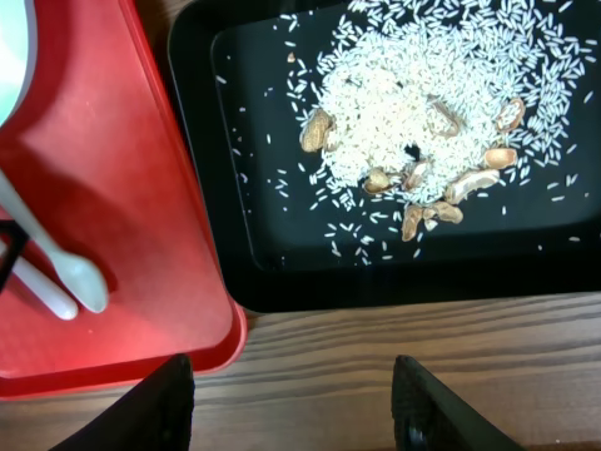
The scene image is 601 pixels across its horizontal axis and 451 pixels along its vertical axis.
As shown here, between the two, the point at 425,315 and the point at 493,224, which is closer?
the point at 493,224

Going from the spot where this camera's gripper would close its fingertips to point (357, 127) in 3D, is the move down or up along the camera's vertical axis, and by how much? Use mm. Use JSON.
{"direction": "up", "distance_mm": 94}

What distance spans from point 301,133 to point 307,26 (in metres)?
0.06

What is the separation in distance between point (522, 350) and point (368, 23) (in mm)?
245

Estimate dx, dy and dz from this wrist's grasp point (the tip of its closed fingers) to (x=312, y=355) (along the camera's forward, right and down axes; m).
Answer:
(0.223, 0.012, 0.067)

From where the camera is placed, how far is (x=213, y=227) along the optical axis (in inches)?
9.88

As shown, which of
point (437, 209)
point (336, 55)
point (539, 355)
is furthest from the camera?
point (539, 355)

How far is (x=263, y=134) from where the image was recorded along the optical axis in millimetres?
260

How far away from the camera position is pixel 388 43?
23.1cm

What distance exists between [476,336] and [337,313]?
0.329 ft

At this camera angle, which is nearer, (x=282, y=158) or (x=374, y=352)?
(x=282, y=158)

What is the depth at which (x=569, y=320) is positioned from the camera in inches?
11.01

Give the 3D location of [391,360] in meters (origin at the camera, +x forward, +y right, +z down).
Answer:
(0.310, 0.069, 0.102)

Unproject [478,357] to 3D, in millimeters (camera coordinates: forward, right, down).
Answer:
(299, 131, 97)

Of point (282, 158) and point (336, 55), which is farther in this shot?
point (282, 158)

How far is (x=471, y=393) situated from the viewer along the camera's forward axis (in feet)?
1.02

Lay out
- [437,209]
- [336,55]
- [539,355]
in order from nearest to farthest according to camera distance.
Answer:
[336,55], [437,209], [539,355]

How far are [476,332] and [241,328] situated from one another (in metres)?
0.17

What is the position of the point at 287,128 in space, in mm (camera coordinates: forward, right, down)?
(256, -8, -61)

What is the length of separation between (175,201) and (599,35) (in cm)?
27.0

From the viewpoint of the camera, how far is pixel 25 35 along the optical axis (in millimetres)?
244

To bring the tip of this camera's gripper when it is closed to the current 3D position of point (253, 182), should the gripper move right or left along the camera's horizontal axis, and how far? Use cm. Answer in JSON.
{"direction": "left", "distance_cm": 2.9}

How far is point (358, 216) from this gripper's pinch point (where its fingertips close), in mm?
184

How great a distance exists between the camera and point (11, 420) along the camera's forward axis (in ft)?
1.30

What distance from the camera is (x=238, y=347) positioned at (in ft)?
1.00

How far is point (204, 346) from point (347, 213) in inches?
6.36

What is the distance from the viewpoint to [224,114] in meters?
0.26
